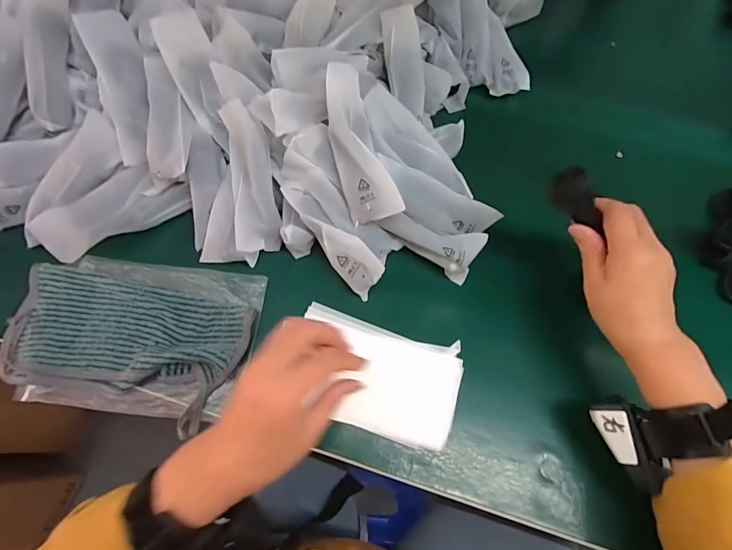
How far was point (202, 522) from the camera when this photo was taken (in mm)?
258

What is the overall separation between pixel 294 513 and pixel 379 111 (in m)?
0.423

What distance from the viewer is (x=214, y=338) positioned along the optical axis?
386 mm

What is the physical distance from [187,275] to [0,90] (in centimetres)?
27.3

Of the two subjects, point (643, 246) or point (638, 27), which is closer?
point (643, 246)

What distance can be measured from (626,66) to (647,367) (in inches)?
19.55

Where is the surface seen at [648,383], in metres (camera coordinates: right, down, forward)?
(0.219, 0.085, 0.305)

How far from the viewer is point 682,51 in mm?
585

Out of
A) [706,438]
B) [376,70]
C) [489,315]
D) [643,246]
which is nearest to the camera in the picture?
[706,438]

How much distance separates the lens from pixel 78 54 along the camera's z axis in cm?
42.1

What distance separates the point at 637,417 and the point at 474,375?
0.219 metres

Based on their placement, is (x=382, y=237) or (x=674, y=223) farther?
(x=674, y=223)

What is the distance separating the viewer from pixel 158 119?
16.01 inches

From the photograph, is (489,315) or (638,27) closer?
(489,315)

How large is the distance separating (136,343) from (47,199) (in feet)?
0.593

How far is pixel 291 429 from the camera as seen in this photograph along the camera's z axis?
10.46 inches

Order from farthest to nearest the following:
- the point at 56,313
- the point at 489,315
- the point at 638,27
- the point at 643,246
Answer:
the point at 638,27 → the point at 489,315 → the point at 56,313 → the point at 643,246

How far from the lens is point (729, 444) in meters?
0.269

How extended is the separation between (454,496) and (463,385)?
185 mm

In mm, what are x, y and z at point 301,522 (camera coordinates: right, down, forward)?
(-63, 243, 386)

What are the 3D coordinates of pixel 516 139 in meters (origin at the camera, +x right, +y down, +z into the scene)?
(0.208, -0.186, 0.541)

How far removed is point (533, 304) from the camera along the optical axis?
0.504 m

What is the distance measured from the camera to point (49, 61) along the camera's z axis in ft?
1.303
